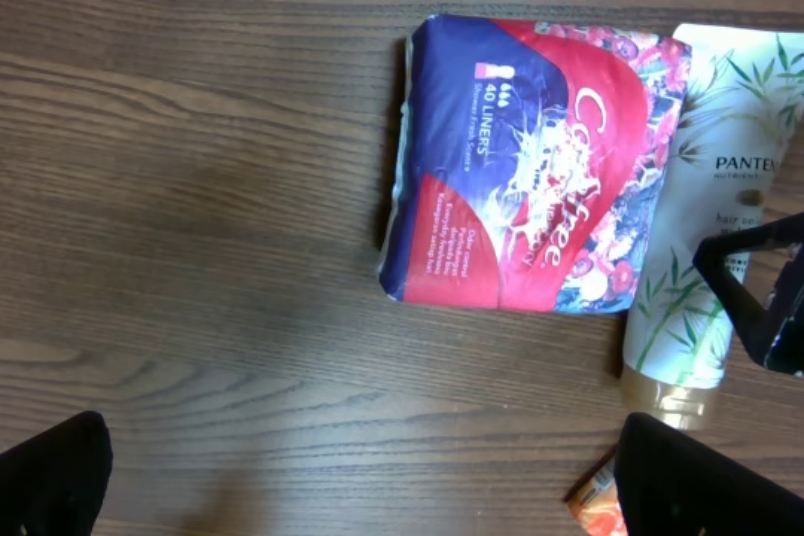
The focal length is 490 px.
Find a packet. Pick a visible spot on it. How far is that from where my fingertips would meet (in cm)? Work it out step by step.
Where the fingertips would meet: at (349, 440), depth ~ 9.5 cm
Packet: at (542, 104), depth ~ 20.8 cm
Ahead = object depth - fingertip depth = 20.8 - 9.5 = 11.3 cm
Right of the fingertips ~ 8.3 cm
Down from the fingertips ~ -10.5 cm
Distance = sqrt(ahead**2 + right**2 + down**2) = sqrt(11.3**2 + 8.3**2 + (-10.5)**2) = 17.5 cm
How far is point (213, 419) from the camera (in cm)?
30.8
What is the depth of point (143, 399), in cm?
30.2
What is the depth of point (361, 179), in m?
0.272
